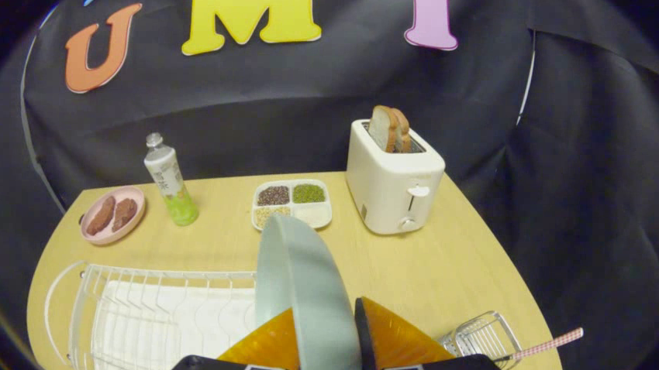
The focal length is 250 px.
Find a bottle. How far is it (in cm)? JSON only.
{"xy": [170, 183], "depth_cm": 39.1}
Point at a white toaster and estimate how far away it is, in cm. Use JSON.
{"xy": [395, 183], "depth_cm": 39.0}
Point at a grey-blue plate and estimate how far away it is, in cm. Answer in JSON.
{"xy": [304, 291], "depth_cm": 9.7}
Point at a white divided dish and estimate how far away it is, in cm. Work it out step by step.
Location: (293, 204)
Edges: (252, 206), (330, 203)
Span in pixels = √((330 - 252)² + (206 - 203)²) = 78 px
Physical span ≈ 16.7 cm
Distance from the camera = focal length · physical span / span in pixels = 250 · 16.7 / 78 = 53.5 cm
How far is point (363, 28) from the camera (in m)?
0.451
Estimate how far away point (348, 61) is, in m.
0.513
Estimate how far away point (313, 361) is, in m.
0.071
